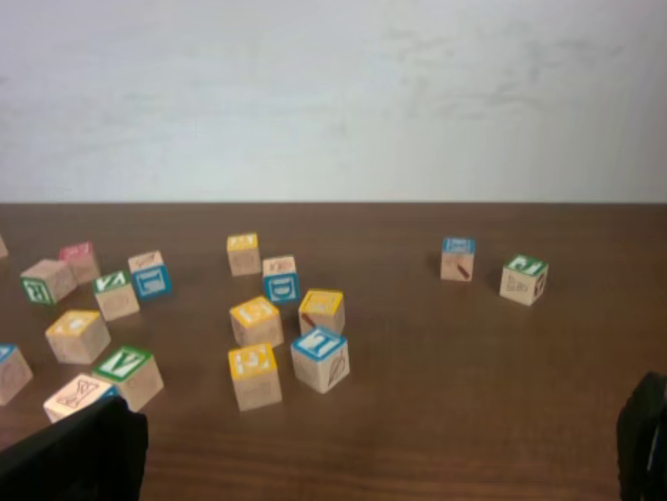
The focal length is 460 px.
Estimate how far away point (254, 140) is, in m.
0.605
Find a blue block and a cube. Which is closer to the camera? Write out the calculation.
Blue block: at (151, 279), depth ~ 44.3 cm
Cube: at (319, 348), depth ~ 32.6 cm
Depths: 32.6 < 44.3
Closer to the camera: cube
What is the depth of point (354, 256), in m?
0.505
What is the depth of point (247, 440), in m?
0.298
